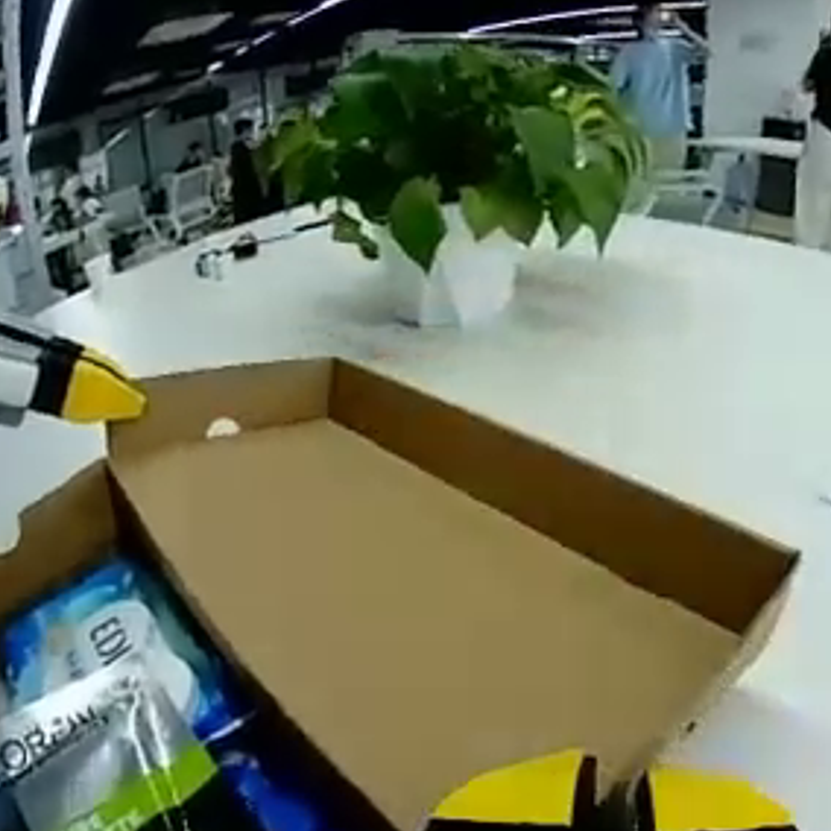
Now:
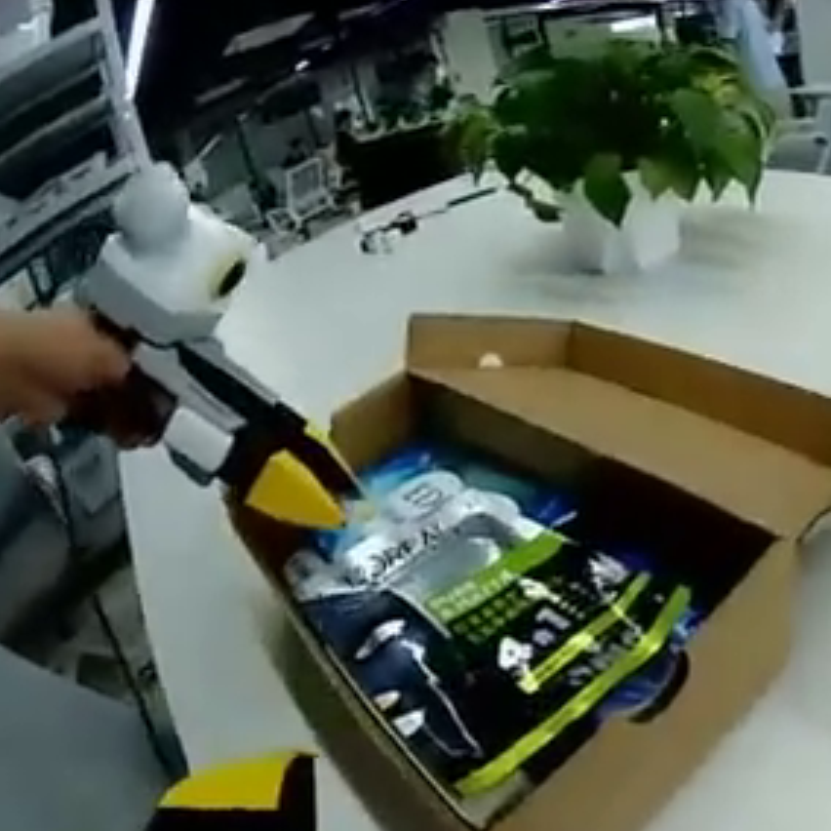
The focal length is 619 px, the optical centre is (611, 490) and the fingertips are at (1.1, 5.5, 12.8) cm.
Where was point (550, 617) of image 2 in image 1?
out of view
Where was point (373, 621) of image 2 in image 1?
out of view
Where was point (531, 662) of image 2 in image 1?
out of view
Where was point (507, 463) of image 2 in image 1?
[190, 617]
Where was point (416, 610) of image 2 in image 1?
out of view
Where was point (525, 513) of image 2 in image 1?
[187, 707]
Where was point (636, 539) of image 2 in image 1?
[302, 789]
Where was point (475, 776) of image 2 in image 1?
out of view
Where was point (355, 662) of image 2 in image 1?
out of view
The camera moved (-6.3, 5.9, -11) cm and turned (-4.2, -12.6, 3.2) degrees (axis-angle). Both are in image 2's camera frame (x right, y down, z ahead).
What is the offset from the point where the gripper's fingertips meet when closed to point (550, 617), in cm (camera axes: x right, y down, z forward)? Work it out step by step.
In image 1: out of view, so can't triangulate
Depth ≈ 24.9 cm
Right of the camera = (x − centre x) × depth ÷ focal length = (550 − 611) × 24.9 ÷ 619 = -2.5 cm
Down from the camera = (y − centre y) × depth ÷ focal length = (617 − 490) × 24.9 ÷ 619 = 5.1 cm
From the fingertips = (right, down, depth) − fingertips = (-2.5, 5.1, 24.9) − (1.1, 5.5, 12.8) = (-3.6, -0.4, 12.1) cm
Between the fingers? no
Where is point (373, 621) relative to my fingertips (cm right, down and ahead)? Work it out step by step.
In image 1: out of view, so can't triangulate
Depth ≈ 25.3 cm
Right of the camera ≈ -10.5 cm
Down from the camera ≈ 5.8 cm
From the fingertips = (right, down, depth) − fingertips = (-10.5, 5.8, 25.3) − (1.1, 5.5, 12.8) = (-11.6, 0.3, 12.5) cm
Between the fingers? no
